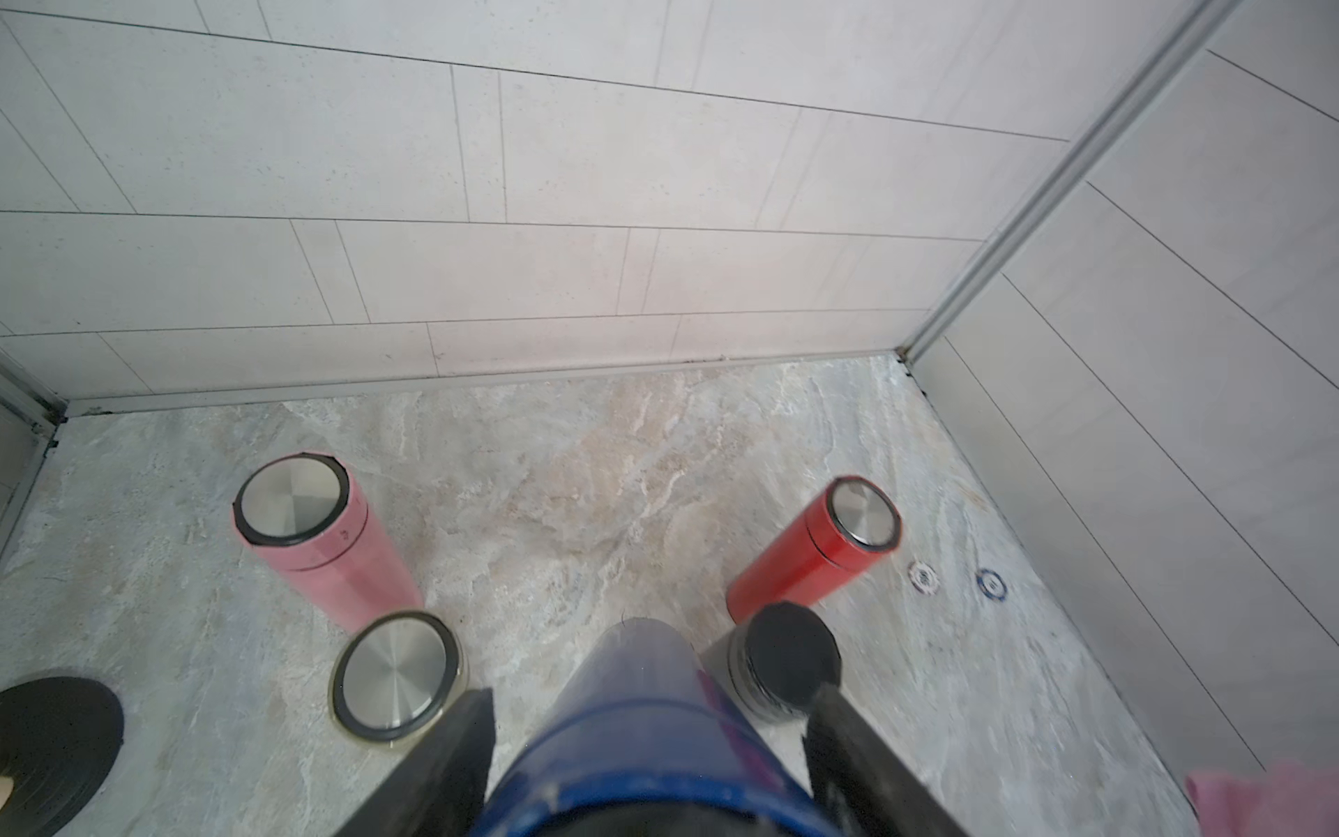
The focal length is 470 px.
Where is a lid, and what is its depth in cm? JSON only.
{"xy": [290, 501], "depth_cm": 27.2}
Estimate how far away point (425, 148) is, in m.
0.42
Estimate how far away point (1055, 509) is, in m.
0.65
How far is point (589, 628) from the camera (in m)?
0.48
